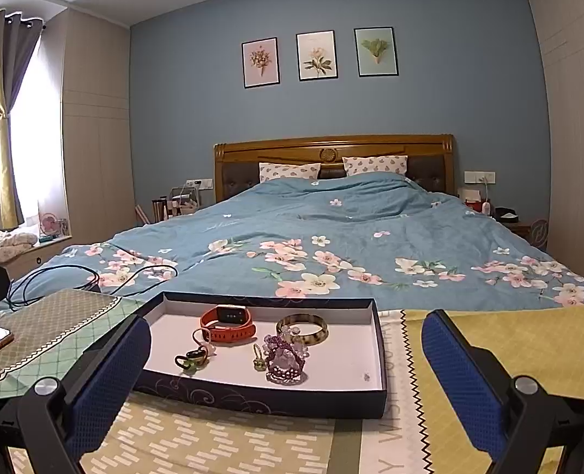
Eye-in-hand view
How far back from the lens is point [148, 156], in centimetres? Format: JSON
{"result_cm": 284.3}
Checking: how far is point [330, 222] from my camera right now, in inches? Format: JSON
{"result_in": 54.8}
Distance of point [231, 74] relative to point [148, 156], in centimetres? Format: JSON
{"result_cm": 108.6}
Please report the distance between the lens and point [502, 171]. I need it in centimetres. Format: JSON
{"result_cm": 213.9}
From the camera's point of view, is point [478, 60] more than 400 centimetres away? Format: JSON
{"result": false}
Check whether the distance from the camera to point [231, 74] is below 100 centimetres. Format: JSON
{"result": false}
